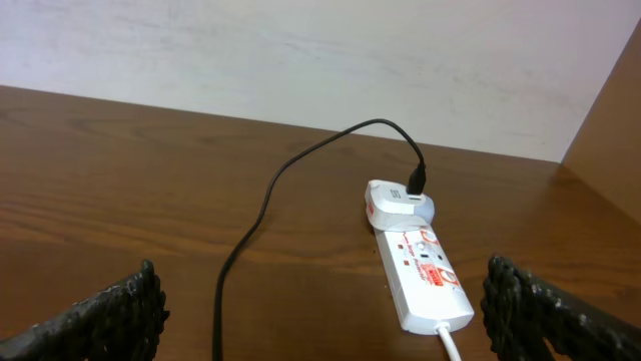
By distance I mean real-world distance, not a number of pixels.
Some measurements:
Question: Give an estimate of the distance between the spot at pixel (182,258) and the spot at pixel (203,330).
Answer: Close to 3.3 inches.

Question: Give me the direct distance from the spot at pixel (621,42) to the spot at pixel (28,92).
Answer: About 41.8 inches apart.

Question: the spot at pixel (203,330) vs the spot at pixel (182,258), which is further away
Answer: Probably the spot at pixel (182,258).

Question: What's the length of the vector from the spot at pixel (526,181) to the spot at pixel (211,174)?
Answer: My estimate is 20.3 inches.

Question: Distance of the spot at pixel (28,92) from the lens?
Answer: It's roughly 23.8 inches from the lens.

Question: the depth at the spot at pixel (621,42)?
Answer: Depth: 21.6 inches.

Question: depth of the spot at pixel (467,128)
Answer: Close to 24.4 inches.

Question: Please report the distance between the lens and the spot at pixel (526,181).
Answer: About 21.9 inches from the camera.

